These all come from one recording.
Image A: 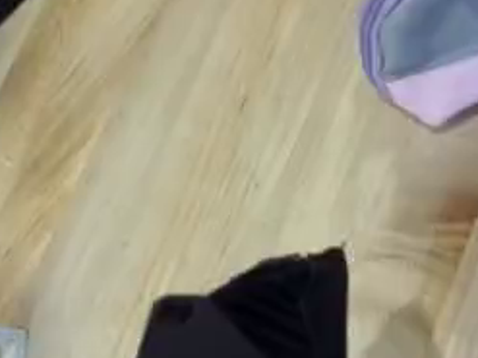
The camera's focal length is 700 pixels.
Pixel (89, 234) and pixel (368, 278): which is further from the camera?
pixel (89, 234)
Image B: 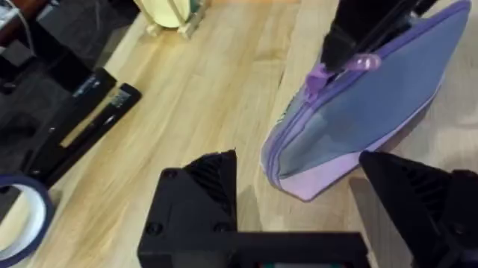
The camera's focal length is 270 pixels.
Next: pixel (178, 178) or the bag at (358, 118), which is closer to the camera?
pixel (178, 178)
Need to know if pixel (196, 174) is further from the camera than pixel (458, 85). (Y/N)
N
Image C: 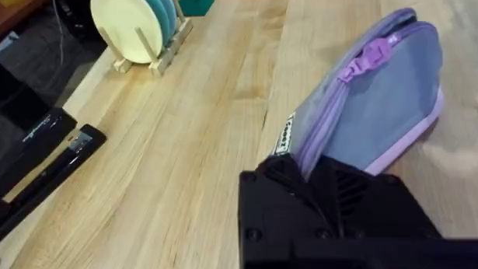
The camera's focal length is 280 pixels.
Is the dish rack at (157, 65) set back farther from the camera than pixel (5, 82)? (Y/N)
N
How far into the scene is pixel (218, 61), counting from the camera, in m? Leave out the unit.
0.418
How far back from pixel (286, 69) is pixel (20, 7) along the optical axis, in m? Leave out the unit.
0.713
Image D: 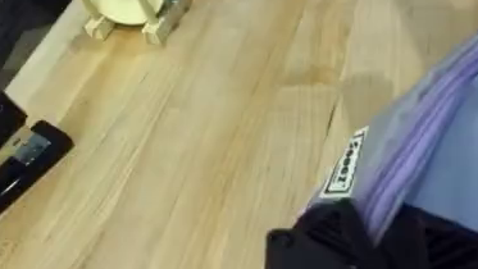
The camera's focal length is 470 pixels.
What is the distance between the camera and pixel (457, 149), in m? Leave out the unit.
0.200
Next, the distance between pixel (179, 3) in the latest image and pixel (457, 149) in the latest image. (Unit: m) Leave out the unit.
0.326
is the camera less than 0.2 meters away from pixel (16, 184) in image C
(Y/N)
N
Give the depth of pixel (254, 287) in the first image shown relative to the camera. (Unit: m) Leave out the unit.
0.185
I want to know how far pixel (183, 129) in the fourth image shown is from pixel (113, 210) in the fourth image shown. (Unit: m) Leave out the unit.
0.081
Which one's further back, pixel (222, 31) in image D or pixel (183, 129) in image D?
pixel (222, 31) in image D
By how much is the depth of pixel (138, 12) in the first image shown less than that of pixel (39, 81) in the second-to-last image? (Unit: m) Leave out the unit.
1.619
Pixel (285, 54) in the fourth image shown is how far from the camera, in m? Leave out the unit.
0.390
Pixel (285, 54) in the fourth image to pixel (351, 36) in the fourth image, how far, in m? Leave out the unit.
0.055
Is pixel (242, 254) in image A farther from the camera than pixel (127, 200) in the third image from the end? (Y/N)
Y
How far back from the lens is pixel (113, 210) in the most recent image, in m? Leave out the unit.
0.328
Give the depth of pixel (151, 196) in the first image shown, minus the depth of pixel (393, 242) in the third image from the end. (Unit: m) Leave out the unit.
0.183
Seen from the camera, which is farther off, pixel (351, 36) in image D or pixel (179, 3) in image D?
pixel (179, 3) in image D
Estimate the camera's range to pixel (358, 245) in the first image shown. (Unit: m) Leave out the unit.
0.343
